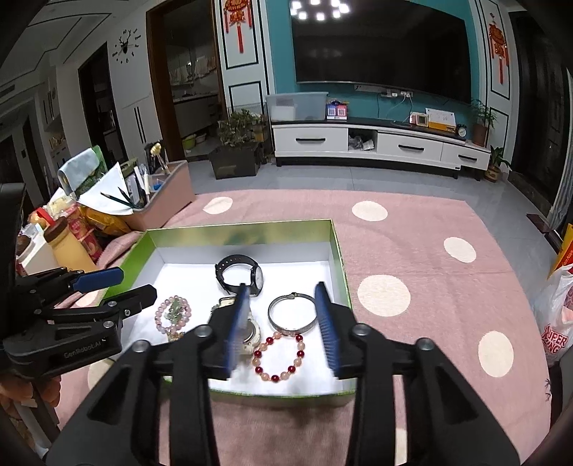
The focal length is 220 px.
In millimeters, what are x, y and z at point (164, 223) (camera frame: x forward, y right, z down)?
(439, -263, -21)

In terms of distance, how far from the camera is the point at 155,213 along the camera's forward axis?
1.341 feet

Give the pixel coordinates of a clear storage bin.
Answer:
(297, 106)

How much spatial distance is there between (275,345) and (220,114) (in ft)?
13.101

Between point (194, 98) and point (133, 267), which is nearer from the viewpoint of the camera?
point (133, 267)

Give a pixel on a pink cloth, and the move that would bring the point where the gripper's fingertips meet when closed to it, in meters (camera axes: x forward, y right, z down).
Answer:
(411,251), offset (0.180, 0.204, -0.007)

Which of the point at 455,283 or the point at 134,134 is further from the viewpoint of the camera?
the point at 134,134

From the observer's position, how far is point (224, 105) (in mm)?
1832

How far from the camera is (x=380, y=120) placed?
1.611 meters

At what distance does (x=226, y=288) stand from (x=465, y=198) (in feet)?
5.849

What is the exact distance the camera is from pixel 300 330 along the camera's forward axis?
22.0 cm

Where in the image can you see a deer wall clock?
(126, 47)

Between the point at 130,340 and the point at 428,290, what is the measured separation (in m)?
0.409

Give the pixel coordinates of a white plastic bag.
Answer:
(554, 308)

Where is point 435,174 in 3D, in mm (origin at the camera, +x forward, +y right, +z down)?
(1569, 1353, -515)

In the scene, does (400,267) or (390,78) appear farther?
(390,78)

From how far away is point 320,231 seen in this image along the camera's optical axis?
0.280 metres

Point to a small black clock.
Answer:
[462,132]

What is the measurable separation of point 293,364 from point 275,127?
170.9cm

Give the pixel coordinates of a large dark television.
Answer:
(379, 43)

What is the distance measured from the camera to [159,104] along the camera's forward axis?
1.932 meters

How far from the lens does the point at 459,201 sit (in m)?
0.406

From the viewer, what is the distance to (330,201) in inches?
17.60
